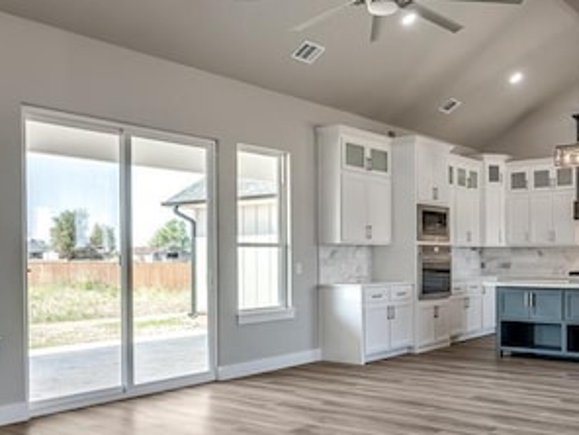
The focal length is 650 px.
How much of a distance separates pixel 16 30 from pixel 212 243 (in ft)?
7.86

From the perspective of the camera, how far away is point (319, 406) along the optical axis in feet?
17.3

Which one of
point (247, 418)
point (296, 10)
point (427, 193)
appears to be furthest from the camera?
point (427, 193)

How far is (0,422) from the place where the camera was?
16.8 feet

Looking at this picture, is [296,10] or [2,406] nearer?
[2,406]

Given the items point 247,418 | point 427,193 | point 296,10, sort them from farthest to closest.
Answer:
point 427,193, point 296,10, point 247,418

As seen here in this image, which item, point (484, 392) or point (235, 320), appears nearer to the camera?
point (484, 392)

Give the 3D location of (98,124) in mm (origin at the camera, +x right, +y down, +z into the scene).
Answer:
(-1539, -760, 5863)

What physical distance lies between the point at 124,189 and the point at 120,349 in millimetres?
1400

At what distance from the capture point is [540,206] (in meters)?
9.46

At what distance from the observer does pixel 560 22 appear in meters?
7.85

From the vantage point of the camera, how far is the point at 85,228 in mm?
5811

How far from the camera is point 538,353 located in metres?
6.95

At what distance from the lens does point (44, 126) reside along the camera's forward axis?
18.4 ft

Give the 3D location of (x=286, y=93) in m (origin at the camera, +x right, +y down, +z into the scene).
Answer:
(0.01, -1.36, 7.39)

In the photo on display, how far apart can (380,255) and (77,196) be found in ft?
13.1

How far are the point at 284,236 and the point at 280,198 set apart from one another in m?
0.42

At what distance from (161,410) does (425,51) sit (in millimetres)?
4849

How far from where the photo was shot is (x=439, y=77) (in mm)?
8226

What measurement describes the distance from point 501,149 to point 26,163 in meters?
7.39

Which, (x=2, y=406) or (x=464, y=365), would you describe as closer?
(x=2, y=406)

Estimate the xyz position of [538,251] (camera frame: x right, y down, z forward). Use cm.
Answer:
(399, 55, 989)

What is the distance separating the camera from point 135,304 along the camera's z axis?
6.07 m
